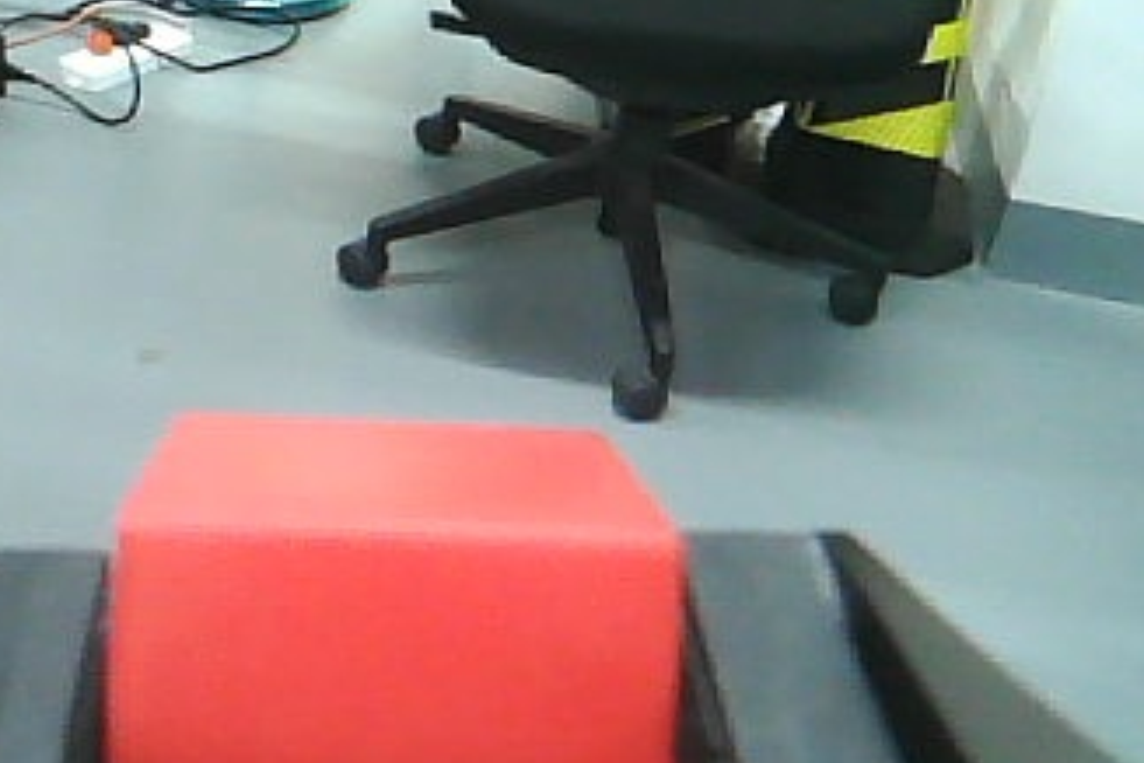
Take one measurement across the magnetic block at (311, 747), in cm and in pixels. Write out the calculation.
True span ≈ 3.4 cm
Edges: (105, 739), (675, 762)
Span in the image = sqrt((675 - 105)^2 + (762 - 739)^2) = 570 px
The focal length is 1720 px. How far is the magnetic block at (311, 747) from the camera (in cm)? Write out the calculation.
Depth = focal length * true span / span in the image = 1720 * 3.4 / 570 = 10.3 cm
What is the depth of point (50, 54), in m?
2.516
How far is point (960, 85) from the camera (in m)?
2.407
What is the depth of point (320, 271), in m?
2.062
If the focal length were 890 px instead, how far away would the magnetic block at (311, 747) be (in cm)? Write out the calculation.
Depth = focal length * true span / span in the image = 890 * 3.4 / 570 = 5.3 cm
